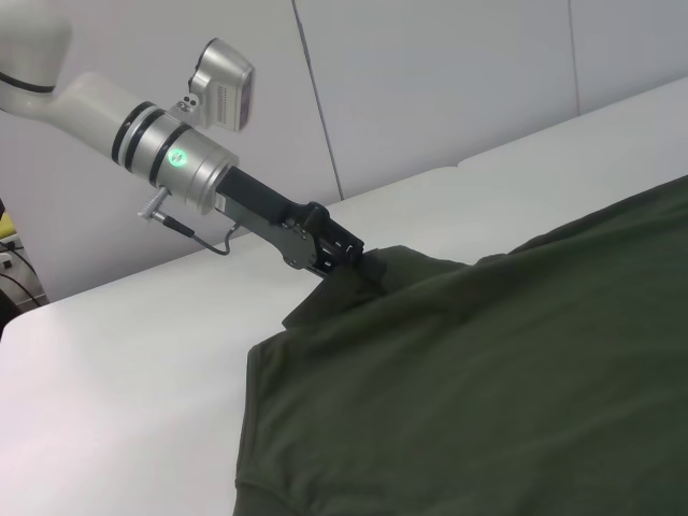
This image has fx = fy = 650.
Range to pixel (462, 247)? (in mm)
654 mm
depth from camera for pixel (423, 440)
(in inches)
15.8 in
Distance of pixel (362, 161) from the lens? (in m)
0.897 m
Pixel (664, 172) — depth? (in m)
0.701 m
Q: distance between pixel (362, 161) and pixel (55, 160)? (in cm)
38.5 cm
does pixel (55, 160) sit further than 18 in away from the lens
yes
